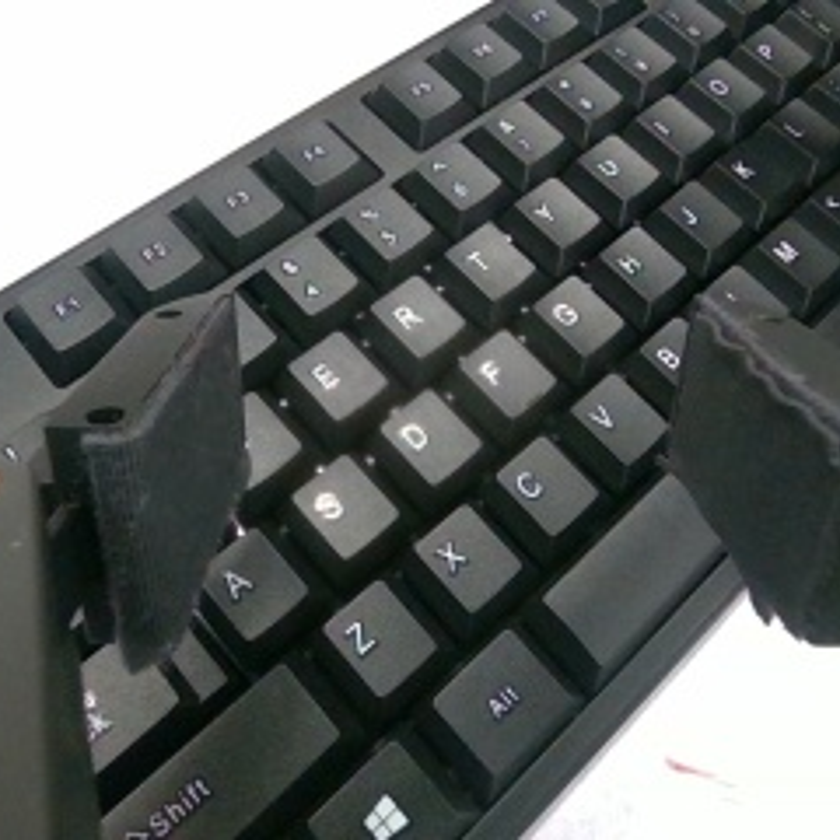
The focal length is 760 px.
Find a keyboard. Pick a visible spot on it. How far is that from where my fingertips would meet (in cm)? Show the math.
Where the fingertips would meet: at (443, 387), depth: about 10.8 cm
Keyboard: at (824, 159), depth: about 16.4 cm
Ahead = object depth - fingertip depth = 16.4 - 10.8 = 5.6 cm
Right of the fingertips: about 8.5 cm
Down from the fingertips: about -5.2 cm
Straight-line distance = sqrt(ahead^2 + right^2 + down^2) = sqrt(5.6^2 + 8.5^2 + (-5.2)^2) = 11.4 cm
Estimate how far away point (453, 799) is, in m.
0.110
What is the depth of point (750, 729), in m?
0.133
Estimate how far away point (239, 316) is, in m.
0.136
